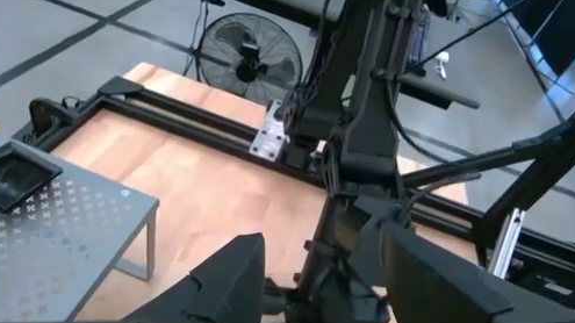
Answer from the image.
far object pixel (36, 85) vs pixel (136, 101): pixel (36, 85)
pixel (267, 221) range from camera (m): 0.592
pixel (279, 6) camera depth (m): 0.951
range to pixel (99, 296) (m): 0.441
nearer to lens (pixel (523, 267) / pixel (174, 65)): pixel (523, 267)
distance pixel (279, 6) to pixel (36, 85) (m): 1.573
range pixel (174, 65) to pixel (99, 296) (m): 2.123
